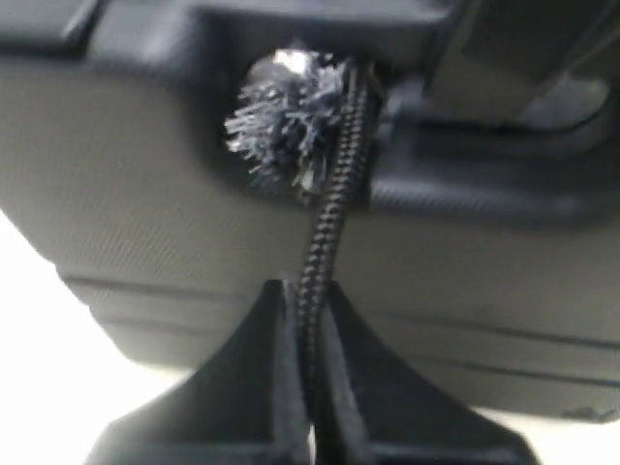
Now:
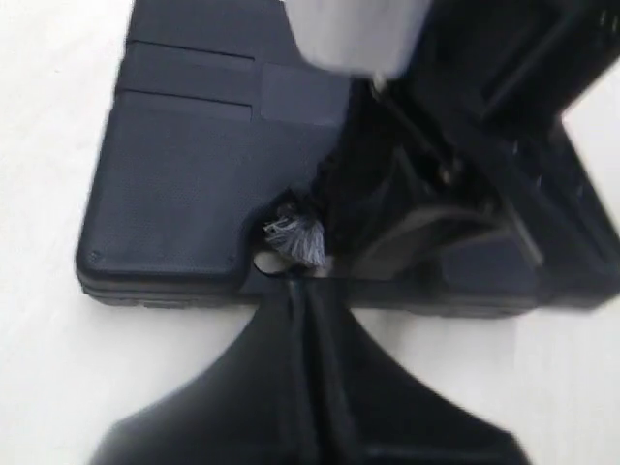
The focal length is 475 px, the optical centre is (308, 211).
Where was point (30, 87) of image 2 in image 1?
[45, 338]
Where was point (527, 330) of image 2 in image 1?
out of view
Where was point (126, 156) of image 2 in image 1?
out of view
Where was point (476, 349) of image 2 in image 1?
out of view
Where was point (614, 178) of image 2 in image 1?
out of view
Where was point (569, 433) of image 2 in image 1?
out of view
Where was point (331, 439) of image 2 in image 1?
on the gripper
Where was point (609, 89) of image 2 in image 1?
out of view
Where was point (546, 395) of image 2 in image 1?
out of view
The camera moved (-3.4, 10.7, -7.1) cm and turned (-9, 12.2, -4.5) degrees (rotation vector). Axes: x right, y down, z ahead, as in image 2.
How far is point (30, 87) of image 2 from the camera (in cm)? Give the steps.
Match in image 1: (45, 338)
Lens distortion: small
Corrected for the turn = (45, 338) rotated by (9, -12.2, 4.5) degrees = (-105, 247)
Parallax in y = 247 - 87 = 160 px
Pixels from centre = 247 - 211 = 36 px
Depth = (focal length × move down - pixels from centre × move ahead) / parallax = (475 × 10.7 - 36 × (-7.1)) / 160 = (5082.5 - (-255.6)) / 160 = 5338.1 / 160 = 33.4 cm
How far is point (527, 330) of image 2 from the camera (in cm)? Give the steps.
Match in image 1: out of view, so can't triangulate
Depth ≈ 32.3 cm
